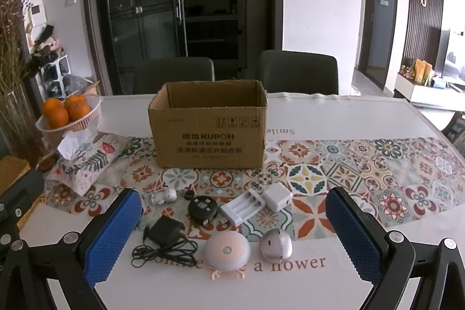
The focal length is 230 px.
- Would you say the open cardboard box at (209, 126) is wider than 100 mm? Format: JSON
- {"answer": true}
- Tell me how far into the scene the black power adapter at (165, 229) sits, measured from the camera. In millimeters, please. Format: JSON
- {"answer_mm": 328}
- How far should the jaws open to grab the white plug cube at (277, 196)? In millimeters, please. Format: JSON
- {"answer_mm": 49}
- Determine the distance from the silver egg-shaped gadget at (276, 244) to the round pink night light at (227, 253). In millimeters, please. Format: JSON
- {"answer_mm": 75}
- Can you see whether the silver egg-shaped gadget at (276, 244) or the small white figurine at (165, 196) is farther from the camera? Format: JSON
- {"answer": "small white figurine"}
